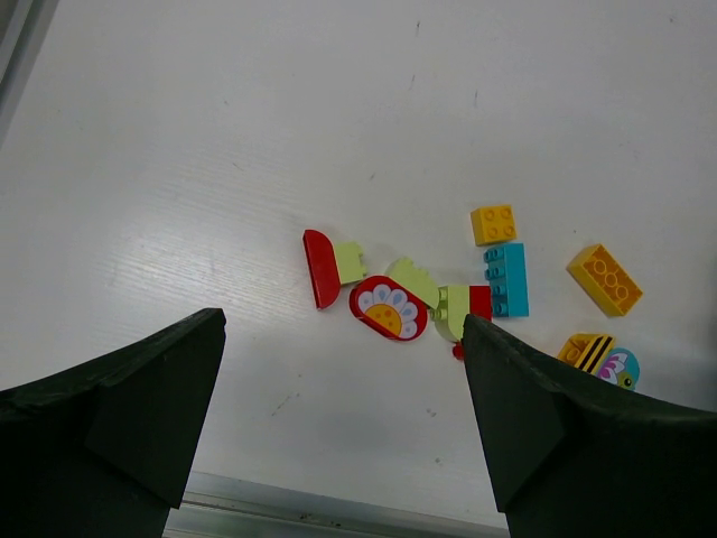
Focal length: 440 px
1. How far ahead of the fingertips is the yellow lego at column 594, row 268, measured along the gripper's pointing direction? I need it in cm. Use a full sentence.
The remaining forward travel before the fingers are even with the yellow lego at column 594, row 268 is 17.7 centimetres.
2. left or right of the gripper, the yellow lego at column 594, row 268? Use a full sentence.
Relative to the end effector, the yellow lego at column 594, row 268 falls on the right.
